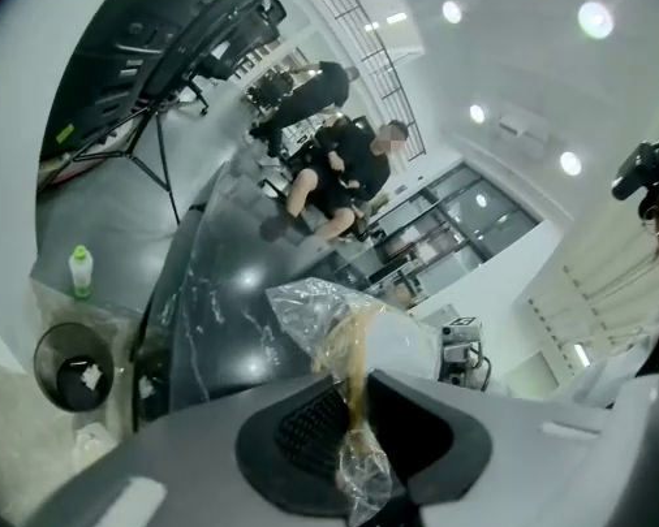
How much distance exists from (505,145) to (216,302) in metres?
7.153

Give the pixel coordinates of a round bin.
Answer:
[73,366]

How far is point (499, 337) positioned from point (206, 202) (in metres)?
4.760

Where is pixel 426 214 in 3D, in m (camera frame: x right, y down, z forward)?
(3.143, -1.666, 5.873)

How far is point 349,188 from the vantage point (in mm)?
1375

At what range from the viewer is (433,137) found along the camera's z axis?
576.8cm

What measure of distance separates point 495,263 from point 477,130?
4.494m

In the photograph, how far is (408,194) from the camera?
248.57 inches

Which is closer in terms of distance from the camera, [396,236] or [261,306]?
[261,306]

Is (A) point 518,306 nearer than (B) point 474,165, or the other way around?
(A) point 518,306

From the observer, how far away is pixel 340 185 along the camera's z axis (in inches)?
52.85

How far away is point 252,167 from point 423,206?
227.09 inches

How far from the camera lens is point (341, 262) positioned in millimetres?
507

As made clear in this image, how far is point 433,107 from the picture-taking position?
196.23 inches

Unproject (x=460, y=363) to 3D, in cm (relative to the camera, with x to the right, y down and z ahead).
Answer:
(25.8, 20.2, 31.2)

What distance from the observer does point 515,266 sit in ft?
10.453

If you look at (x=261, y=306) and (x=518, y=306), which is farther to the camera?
(x=518, y=306)

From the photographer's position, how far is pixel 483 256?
4.353m
